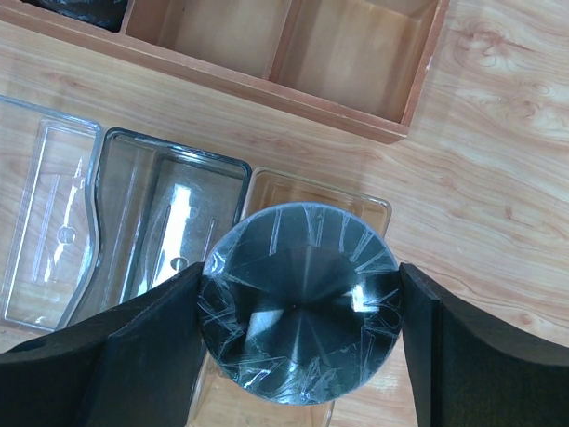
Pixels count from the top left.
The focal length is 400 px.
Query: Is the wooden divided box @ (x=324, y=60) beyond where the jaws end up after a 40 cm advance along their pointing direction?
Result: No.
